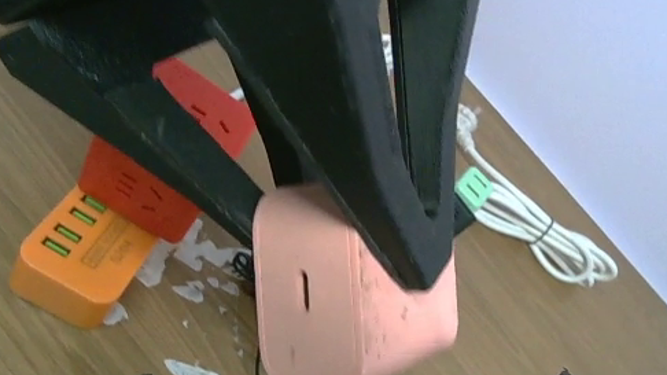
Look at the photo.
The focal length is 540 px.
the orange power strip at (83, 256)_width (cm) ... 5
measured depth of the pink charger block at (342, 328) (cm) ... 10
